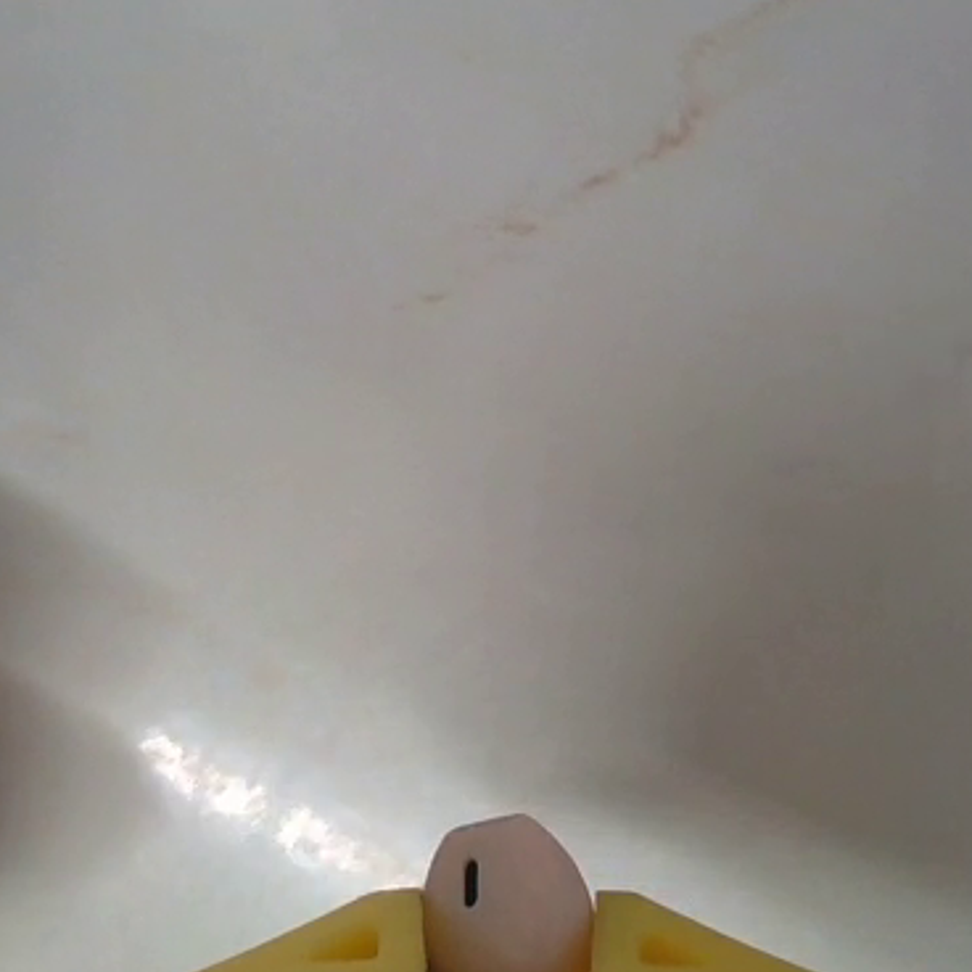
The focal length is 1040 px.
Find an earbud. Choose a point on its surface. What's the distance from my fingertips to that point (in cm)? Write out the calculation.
Where the fingertips would meet: at (514, 949), depth: about 9.4 cm
Earbud: at (508, 902), depth: about 8.4 cm
Ahead = object depth - fingertip depth = 8.4 - 9.4 = -1.0 cm
Right of the fingertips: about -0.1 cm
Down from the fingertips: about -0.7 cm
Distance = sqrt(ahead^2 + right^2 + down^2) = sqrt((-1.0)^2 + (-0.1)^2 + (-0.7)^2) = 1.2 cm
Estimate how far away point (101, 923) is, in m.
0.14
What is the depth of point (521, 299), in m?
0.11
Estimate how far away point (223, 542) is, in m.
0.13
